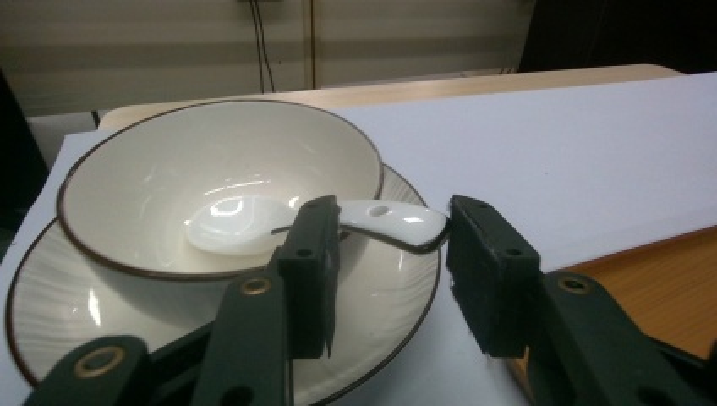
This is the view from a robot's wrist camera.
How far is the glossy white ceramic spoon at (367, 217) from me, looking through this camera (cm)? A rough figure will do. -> 10 cm.
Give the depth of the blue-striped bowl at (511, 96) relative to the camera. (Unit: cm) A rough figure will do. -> Blue-striped bowl not found.
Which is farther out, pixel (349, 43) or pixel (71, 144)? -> Pixel (349, 43).
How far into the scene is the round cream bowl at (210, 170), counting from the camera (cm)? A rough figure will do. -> 18 cm.
